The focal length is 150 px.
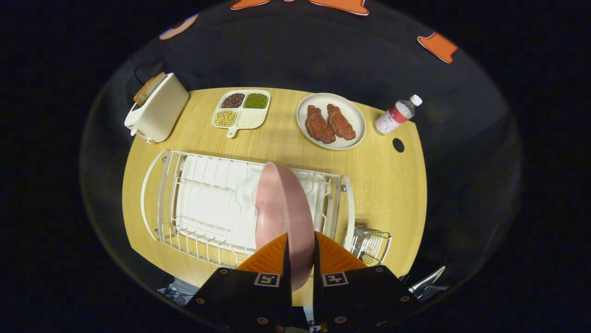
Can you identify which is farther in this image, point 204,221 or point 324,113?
point 324,113

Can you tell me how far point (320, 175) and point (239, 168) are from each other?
0.600ft

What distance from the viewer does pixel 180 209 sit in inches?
10.96

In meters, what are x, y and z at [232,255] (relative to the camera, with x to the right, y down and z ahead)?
(-0.161, 0.225, 0.279)

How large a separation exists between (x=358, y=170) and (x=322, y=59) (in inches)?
15.08

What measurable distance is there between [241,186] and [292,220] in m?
0.239

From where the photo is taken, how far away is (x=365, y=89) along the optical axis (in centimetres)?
40.0

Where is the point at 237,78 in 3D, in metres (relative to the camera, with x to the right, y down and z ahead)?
(-0.230, -0.396, 0.416)

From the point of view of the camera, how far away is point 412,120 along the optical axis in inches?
18.58

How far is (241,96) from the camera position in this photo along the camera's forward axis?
0.369 metres

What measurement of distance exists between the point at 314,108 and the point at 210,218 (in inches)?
16.39

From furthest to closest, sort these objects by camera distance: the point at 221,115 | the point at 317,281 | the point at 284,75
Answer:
1. the point at 284,75
2. the point at 221,115
3. the point at 317,281

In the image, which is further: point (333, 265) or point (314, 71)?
point (314, 71)

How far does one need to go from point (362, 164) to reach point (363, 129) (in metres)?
0.111

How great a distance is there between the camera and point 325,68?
350 millimetres

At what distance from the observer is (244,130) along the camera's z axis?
35.7cm

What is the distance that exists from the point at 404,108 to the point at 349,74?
213 mm

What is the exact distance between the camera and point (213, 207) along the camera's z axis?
0.976 ft

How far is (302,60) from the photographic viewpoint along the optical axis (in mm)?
327

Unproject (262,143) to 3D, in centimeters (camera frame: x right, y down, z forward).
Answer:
(-9.3, -8.3, 35.6)

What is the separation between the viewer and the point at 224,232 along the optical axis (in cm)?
29.0

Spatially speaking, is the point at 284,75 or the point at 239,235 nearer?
the point at 239,235

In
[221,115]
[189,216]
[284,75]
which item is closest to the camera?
[189,216]
